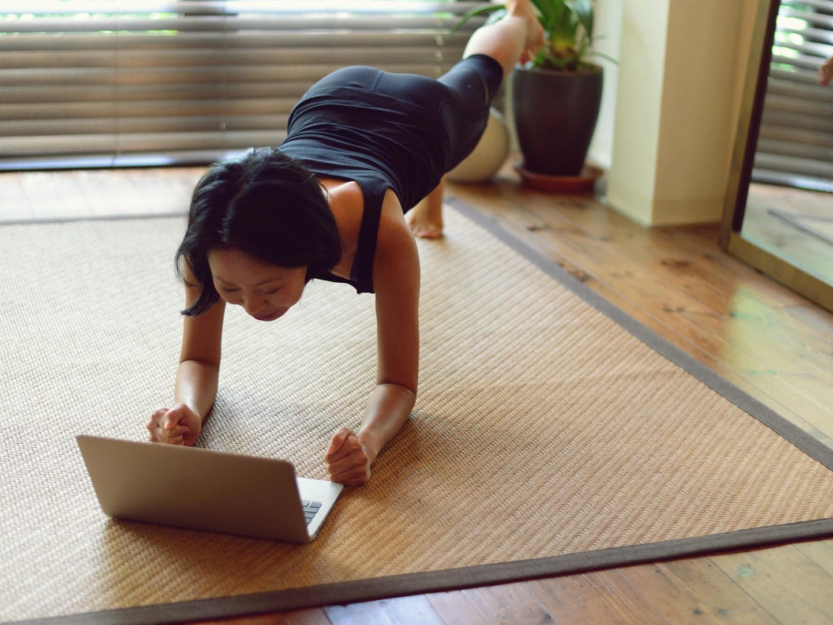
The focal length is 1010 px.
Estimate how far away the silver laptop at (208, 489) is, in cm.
135.4
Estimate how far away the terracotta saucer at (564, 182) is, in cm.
320.3
